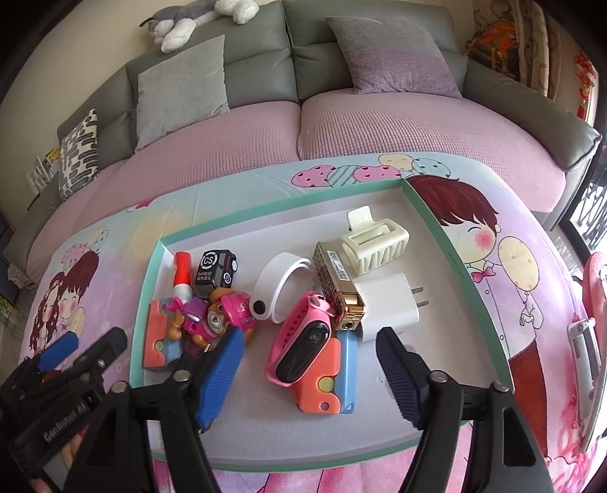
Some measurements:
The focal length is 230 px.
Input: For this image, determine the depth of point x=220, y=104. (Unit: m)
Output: 0.610 m
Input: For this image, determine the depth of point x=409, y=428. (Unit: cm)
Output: 12.4 cm
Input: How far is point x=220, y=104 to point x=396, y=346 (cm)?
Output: 85.4 cm
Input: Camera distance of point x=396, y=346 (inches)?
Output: 3.5 in
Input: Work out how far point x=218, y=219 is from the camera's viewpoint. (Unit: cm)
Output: 23.4 cm
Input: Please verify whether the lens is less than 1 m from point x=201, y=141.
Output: yes
